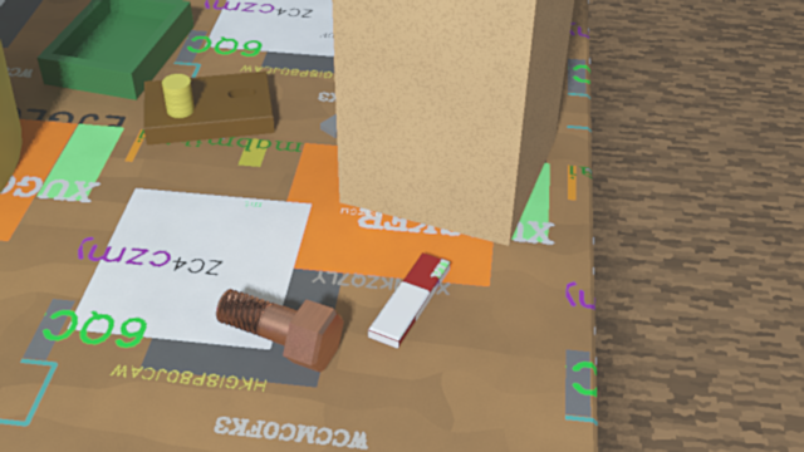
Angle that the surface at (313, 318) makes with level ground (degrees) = 0
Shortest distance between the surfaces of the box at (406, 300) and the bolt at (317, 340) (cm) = 1.2
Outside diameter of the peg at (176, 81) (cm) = 1.4
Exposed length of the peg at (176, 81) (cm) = 1.8
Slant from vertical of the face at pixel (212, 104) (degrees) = 90
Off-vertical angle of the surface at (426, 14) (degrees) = 0
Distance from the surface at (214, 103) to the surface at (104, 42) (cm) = 10.1
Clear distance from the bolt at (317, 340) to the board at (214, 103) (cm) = 12.9
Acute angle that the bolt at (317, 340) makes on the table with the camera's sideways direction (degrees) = 24
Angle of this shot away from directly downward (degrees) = 48
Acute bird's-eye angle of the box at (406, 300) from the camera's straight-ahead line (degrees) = 26
